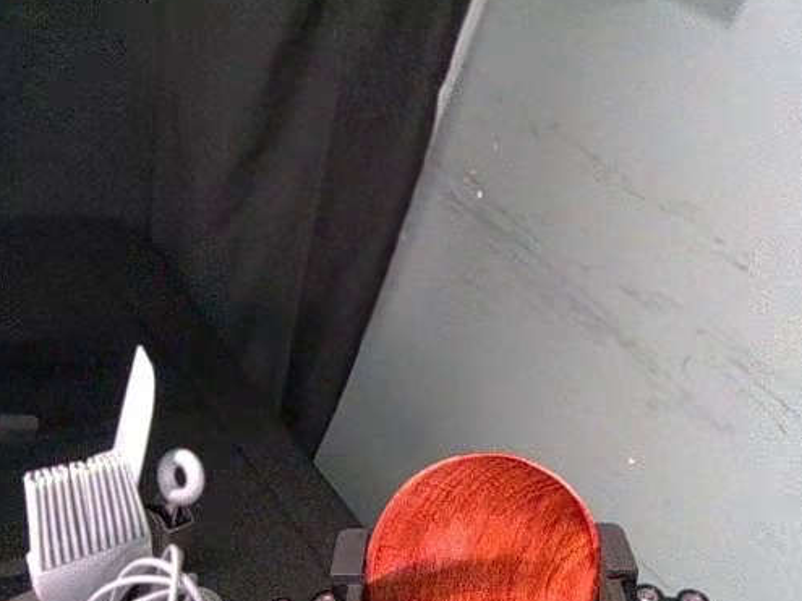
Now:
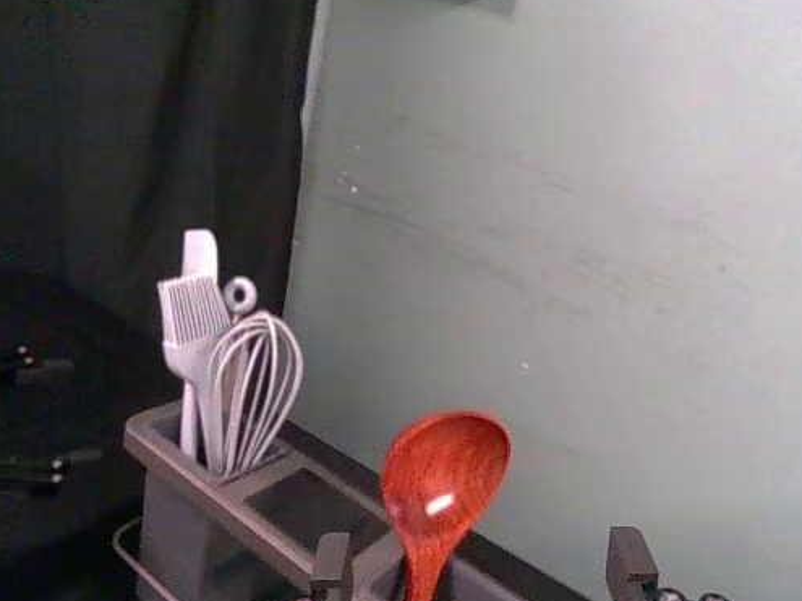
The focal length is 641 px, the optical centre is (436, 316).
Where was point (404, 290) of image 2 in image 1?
[509, 325]
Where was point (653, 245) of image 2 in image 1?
out of view
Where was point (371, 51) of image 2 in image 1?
[538, 31]
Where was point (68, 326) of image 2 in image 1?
[126, 297]
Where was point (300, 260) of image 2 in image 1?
[404, 255]
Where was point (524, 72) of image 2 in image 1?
[728, 101]
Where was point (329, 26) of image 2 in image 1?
out of view
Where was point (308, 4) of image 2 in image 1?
out of view
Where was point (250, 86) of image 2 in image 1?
[385, 50]
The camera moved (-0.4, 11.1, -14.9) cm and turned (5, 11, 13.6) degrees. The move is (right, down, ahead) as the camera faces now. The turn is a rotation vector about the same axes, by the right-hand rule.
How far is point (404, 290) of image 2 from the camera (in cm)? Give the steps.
Match in image 1: (509, 325)
Lens distortion: small
With the camera's turn undone = (509, 325) rotated by (-5, -11, -13.6) degrees = (393, 378)
Parallax in y = 378 - 290 = 88 px
Pixels from centre = 378 - 316 = 62 px
Depth = (focal length × move down - pixels from centre × move ahead) / parallax = (641 × 11.1 - 62 × (-14.9)) / 88 = (7115.1 - (-923.8)) / 88 = 8038.9 / 88 = 91.4 cm
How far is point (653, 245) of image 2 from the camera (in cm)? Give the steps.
Match in image 1: out of view, so can't triangulate
Depth ≈ 73.7 cm
